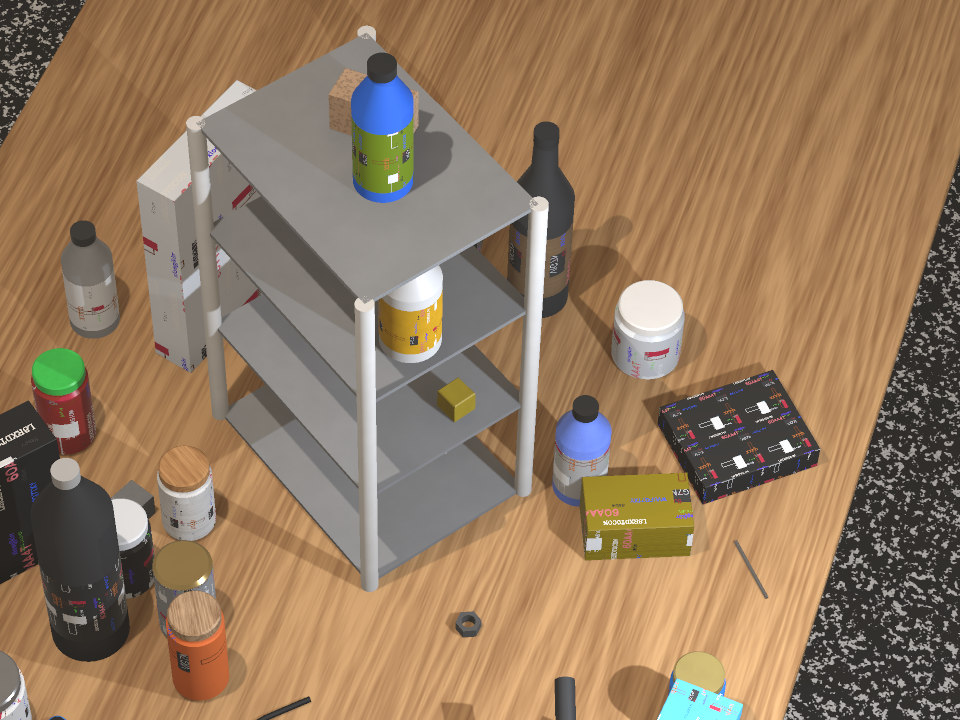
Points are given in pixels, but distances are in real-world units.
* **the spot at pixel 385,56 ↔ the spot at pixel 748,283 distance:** 2.8 feet
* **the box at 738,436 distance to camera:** 11.2 feet
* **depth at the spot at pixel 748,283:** 11.8 feet
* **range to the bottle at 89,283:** 11.3 feet
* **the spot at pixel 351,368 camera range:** 10.0 feet
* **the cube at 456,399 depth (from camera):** 10.5 feet
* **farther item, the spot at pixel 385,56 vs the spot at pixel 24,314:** The spot at pixel 24,314
